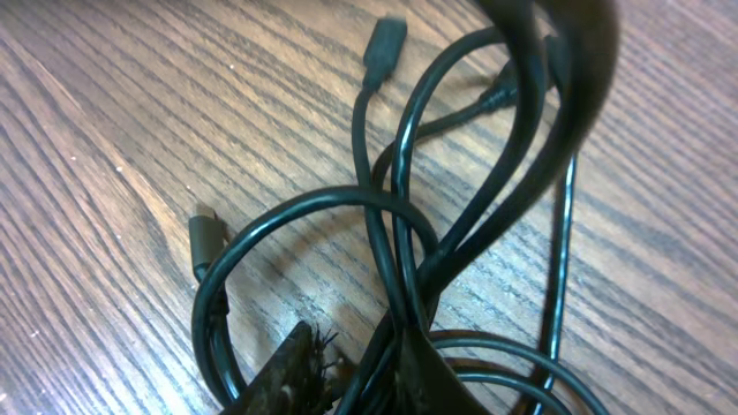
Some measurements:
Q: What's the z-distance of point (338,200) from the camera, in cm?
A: 9.8 cm from the camera.
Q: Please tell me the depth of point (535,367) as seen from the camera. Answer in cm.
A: Its depth is about 12.3 cm.
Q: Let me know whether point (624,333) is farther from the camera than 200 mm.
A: No
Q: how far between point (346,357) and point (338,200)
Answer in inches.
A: About 2.4 in apart.
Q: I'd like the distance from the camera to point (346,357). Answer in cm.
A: 12.6 cm from the camera.
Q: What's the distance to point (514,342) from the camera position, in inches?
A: 4.8 in, roughly.
